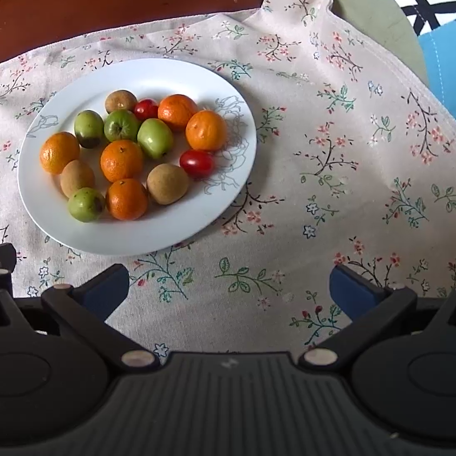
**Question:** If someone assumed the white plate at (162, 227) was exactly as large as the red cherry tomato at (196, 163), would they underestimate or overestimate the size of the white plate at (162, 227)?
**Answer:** underestimate

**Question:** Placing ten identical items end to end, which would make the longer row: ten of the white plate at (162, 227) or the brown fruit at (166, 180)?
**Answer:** the white plate

